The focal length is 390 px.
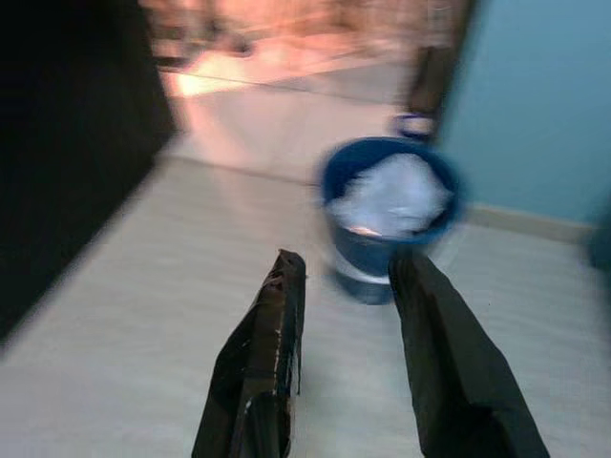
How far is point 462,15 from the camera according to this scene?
761mm

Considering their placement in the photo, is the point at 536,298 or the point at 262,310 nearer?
the point at 262,310

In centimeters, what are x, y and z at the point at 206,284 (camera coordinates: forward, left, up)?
(96.8, 24.6, -12.8)

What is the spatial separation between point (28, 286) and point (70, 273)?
109 millimetres

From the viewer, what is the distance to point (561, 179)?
90.9cm

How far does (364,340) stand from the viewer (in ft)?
2.881

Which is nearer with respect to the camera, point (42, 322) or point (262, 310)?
point (262, 310)

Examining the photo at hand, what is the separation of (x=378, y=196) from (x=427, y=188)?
10.4 centimetres

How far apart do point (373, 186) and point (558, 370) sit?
55.3cm

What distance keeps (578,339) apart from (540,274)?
16.9cm

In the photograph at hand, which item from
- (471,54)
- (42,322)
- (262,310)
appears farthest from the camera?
(42,322)

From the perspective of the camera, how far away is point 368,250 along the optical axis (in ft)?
2.427

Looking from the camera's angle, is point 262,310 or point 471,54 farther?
point 471,54

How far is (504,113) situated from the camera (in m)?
0.838

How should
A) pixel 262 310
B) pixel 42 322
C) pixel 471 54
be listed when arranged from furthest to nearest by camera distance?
pixel 42 322 → pixel 471 54 → pixel 262 310

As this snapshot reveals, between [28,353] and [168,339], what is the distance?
0.299 metres

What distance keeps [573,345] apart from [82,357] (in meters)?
1.069

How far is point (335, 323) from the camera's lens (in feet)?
2.963

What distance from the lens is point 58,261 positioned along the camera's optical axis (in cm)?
93.8

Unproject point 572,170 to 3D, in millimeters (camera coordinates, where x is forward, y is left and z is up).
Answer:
(886, -591, 140)

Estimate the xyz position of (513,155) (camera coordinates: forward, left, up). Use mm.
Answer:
(900, -467, 177)

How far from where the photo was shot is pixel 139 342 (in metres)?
0.880

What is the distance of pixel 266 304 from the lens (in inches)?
2.98
